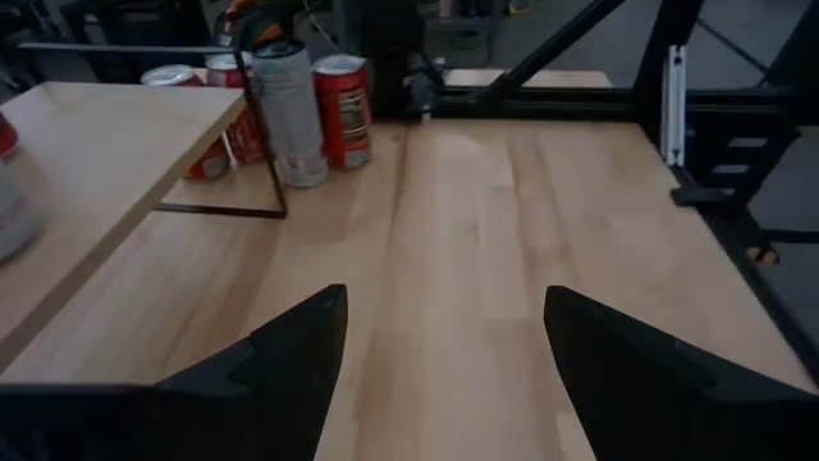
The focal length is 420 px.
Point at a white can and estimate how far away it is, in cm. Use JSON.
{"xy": [283, 69], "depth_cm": 39.4}
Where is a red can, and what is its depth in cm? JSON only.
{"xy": [169, 76], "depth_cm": 44.3}
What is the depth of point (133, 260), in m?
0.409
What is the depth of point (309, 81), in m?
0.422
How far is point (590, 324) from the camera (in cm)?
8.4
